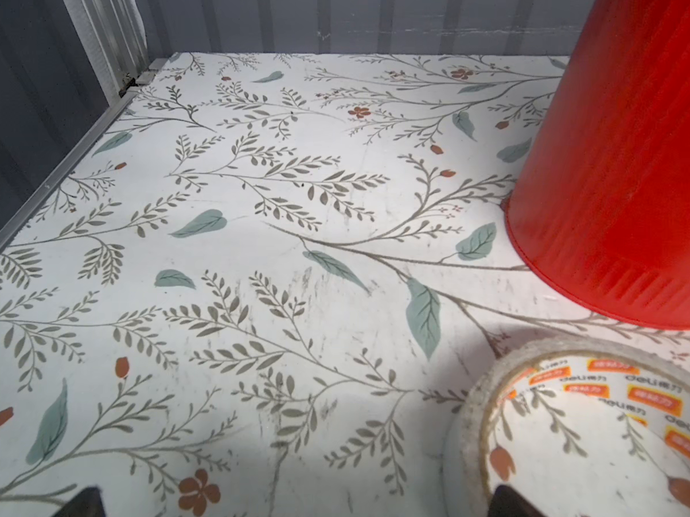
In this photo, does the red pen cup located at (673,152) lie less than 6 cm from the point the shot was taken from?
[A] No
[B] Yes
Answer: [A]
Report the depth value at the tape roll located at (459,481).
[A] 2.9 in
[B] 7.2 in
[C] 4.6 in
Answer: [C]
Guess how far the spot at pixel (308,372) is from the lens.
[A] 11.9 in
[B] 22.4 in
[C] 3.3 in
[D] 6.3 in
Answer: [D]
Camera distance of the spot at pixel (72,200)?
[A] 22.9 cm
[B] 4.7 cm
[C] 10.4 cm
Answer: [A]
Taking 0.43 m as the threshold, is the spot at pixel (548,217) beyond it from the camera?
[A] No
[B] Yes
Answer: [A]
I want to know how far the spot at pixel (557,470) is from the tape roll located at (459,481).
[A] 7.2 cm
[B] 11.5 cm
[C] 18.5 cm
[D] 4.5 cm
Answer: [D]
